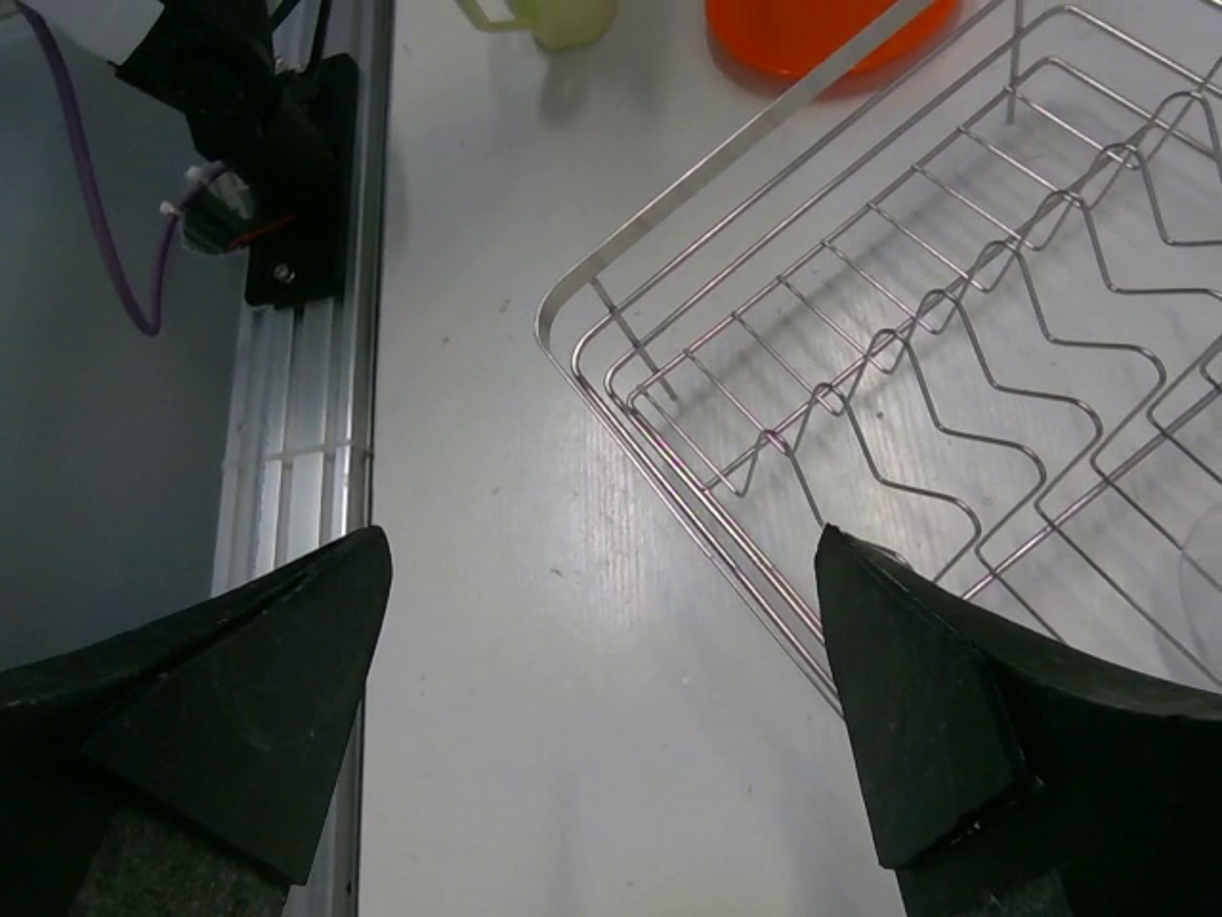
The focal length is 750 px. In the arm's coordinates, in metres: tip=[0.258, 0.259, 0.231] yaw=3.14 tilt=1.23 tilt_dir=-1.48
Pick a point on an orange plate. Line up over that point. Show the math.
Orange plate: at (778, 37)
Going straight down, the gripper lands at: (739, 649)
Offset right in the image ≈ 0.042 m
Offset up in the image ≈ 0.354 m
Image right, in the arm's axes = (cos(yaw), sin(yaw)) = (cos(3.14), sin(3.14)) = (-1.000, 0.002)
Image up, in the arm's axes = (-sin(yaw), cos(yaw)) = (-0.002, -1.000)
Move = offset right × image right + offset up × image up = 0.042 × (-1.000, 0.002) + 0.354 × (-0.002, -1.000) = (-0.043, -0.354) m
Target = tip + move = (0.258, 0.259) + (-0.043, -0.354) = (0.215, -0.095) m
Length of the move = √((-0.043)² + (-0.354)²) = 0.357 m
Lined up before the move (within 0.02 m)? 0.357 ≥ 0.02, so no
